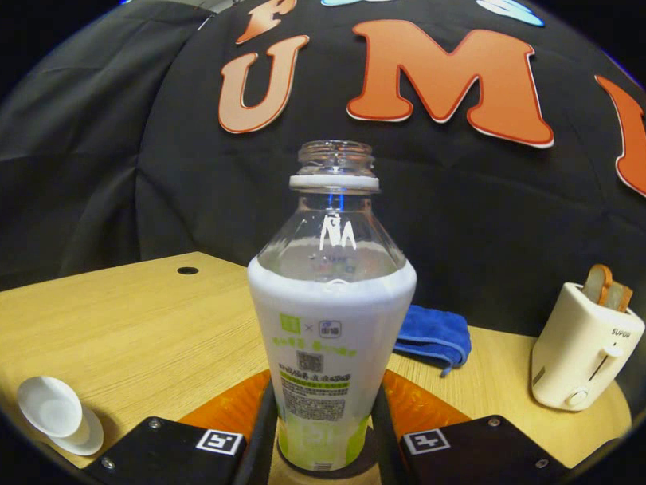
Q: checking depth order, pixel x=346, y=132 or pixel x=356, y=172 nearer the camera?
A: pixel x=356, y=172
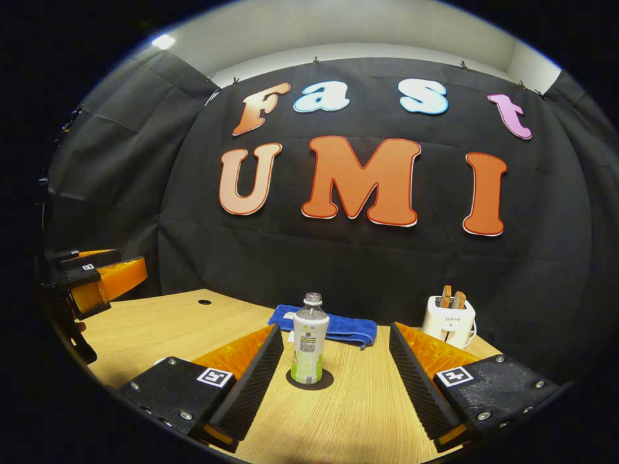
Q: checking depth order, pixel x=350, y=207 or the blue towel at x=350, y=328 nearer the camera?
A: the blue towel at x=350, y=328
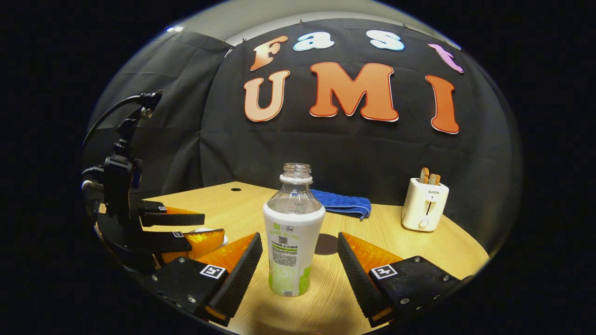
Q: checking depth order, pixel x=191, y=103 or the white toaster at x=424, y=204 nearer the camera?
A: the white toaster at x=424, y=204
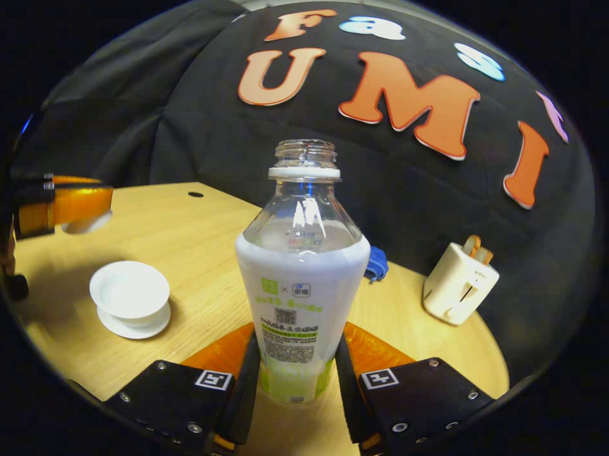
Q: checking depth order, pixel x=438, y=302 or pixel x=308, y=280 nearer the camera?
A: pixel x=308, y=280
